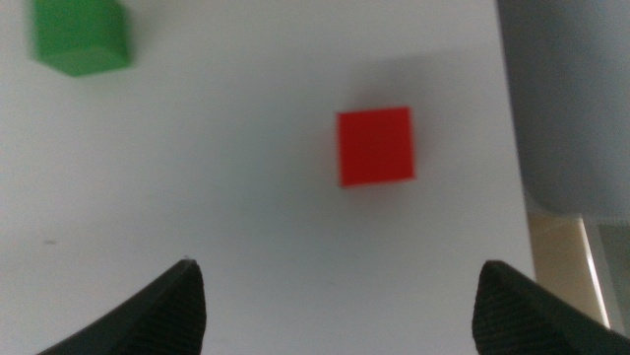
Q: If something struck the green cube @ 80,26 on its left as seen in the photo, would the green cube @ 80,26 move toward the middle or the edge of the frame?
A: the middle
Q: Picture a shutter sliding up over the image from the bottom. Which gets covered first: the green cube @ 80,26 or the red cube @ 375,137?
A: the red cube
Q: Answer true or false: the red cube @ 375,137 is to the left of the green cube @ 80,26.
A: false
